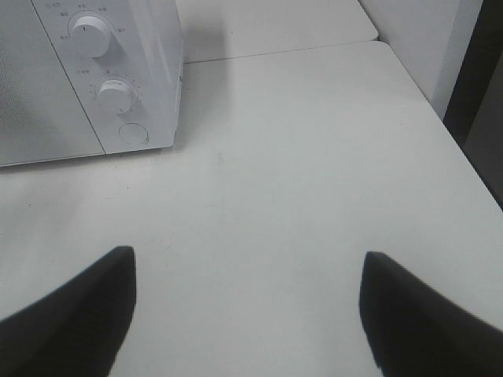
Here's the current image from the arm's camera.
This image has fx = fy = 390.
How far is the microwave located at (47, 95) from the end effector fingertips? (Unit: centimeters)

~42.2 cm

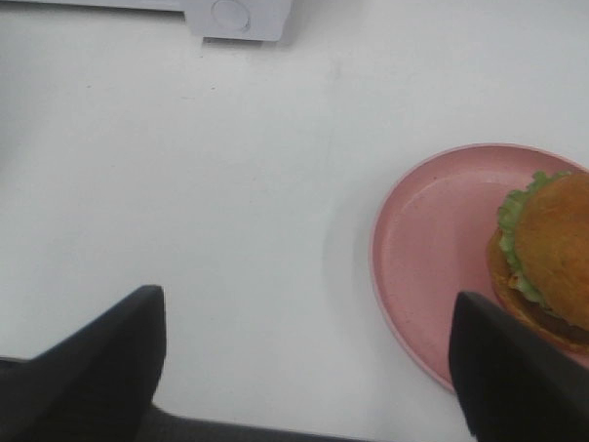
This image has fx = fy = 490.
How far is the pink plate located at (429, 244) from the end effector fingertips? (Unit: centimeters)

~27.6 cm

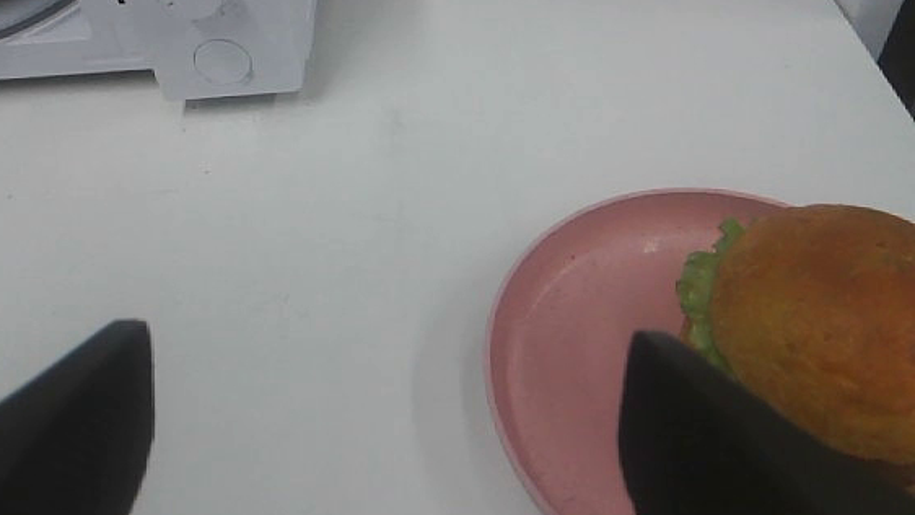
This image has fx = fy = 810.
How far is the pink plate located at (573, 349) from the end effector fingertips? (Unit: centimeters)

~29.2 cm

